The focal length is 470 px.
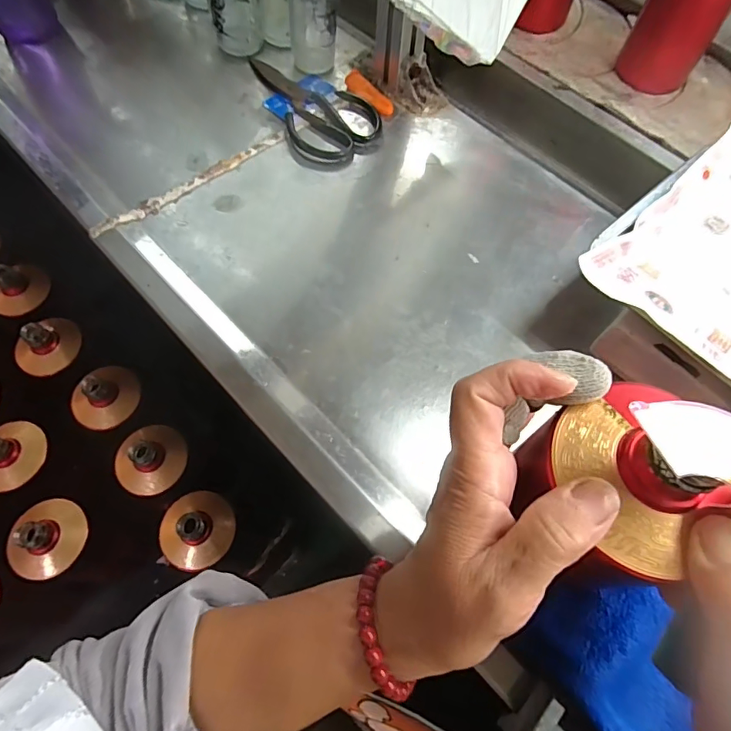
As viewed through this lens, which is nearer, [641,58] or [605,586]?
[605,586]

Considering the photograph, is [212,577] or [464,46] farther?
[464,46]

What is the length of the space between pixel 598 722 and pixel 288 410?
0.903 feet

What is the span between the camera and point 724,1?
0.480 meters

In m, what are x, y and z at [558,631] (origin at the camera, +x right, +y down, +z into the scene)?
(0.115, 0.157, 0.281)

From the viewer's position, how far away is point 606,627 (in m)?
0.277

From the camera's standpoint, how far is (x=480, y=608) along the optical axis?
6.77 inches

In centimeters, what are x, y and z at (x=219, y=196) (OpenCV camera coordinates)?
(-15.1, -17.5, 49.0)

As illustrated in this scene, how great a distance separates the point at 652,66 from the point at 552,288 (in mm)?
318

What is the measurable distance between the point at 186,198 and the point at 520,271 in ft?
1.125

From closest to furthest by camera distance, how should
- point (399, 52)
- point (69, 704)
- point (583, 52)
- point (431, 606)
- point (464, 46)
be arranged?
point (431, 606) < point (69, 704) < point (464, 46) < point (399, 52) < point (583, 52)

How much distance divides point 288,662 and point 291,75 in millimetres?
630

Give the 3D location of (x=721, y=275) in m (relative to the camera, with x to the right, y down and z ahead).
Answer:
(0.301, -0.076, 0.401)

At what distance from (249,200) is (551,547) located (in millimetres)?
446

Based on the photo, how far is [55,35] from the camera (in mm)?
587

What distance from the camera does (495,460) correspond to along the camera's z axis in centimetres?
18.9

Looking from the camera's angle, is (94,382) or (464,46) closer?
(464,46)

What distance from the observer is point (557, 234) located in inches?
19.18

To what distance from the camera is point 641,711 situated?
270 millimetres

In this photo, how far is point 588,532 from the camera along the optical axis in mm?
172

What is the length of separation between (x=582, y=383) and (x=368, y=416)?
21.4cm

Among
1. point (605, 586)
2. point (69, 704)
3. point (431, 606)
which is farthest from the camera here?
point (605, 586)

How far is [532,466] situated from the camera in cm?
21.4
